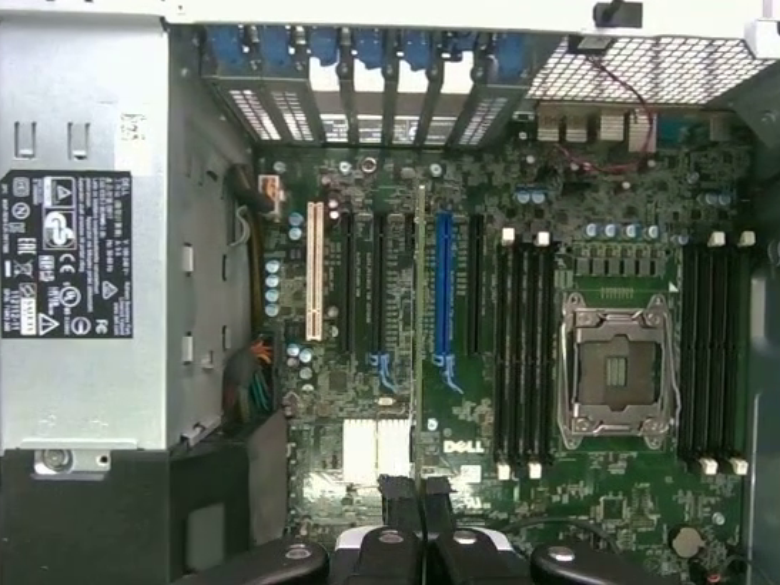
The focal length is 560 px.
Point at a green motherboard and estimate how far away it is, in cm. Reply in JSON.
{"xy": [452, 291], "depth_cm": 36.6}
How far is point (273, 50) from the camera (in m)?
0.240
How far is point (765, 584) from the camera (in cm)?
35.4
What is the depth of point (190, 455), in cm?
22.5
